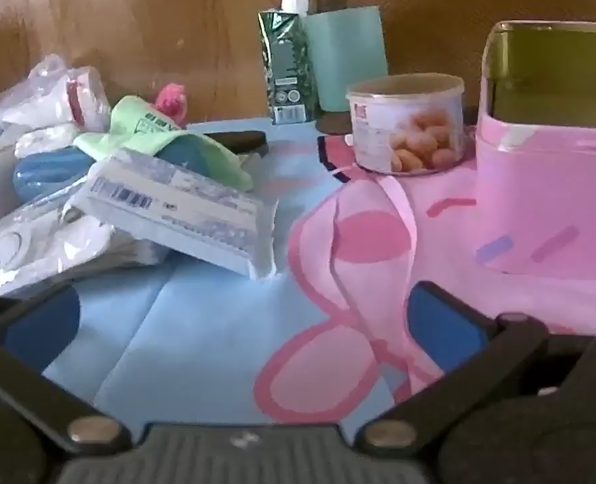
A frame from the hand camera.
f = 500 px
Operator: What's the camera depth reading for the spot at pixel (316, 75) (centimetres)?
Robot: Its depth is about 47.8 cm.
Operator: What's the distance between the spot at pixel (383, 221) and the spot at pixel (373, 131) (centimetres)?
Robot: My estimate is 8.2 cm.
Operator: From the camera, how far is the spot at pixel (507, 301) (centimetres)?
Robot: The spot at pixel (507, 301) sits about 19.6 cm away.
